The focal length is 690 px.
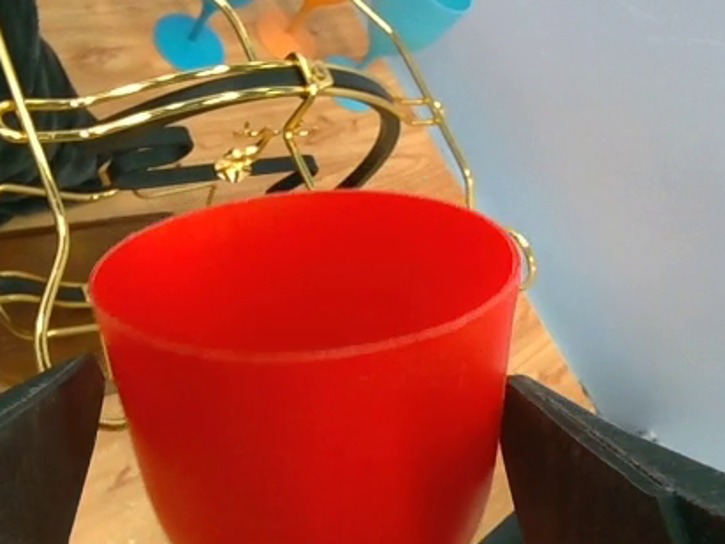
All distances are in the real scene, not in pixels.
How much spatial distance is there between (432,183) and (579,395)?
0.957 feet

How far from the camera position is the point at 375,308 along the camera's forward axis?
0.169 metres

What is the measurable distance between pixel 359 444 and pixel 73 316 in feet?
1.444

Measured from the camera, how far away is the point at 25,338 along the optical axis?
0.459 m

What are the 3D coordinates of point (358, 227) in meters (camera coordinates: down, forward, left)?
(-0.011, 0.168, 0.001)

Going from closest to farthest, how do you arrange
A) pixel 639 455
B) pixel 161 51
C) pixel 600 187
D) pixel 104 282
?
1. pixel 639 455
2. pixel 104 282
3. pixel 161 51
4. pixel 600 187

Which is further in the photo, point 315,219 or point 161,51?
point 161,51

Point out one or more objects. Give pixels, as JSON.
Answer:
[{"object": "wine glass", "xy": [305, 377]}]

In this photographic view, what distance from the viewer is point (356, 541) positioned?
0.115m

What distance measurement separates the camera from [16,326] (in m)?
0.462

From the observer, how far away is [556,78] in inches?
30.64

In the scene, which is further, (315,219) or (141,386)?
(315,219)

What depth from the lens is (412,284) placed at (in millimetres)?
164

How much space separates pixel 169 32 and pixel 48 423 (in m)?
0.632

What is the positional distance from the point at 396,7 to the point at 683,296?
42.3 centimetres

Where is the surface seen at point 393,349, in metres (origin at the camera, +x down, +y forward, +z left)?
(0.011, 0.098, -0.004)

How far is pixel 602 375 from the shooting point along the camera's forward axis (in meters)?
0.850

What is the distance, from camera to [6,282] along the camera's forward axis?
0.396m
